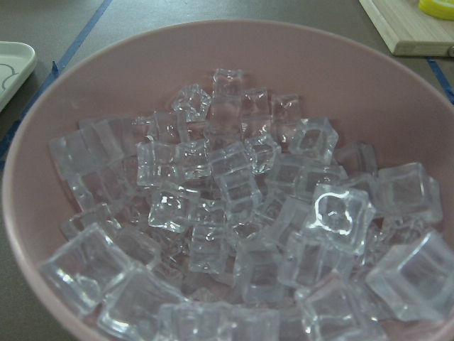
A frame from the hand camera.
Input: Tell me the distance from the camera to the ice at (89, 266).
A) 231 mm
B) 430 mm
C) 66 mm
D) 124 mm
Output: D
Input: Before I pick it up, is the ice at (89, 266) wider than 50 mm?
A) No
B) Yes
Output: A
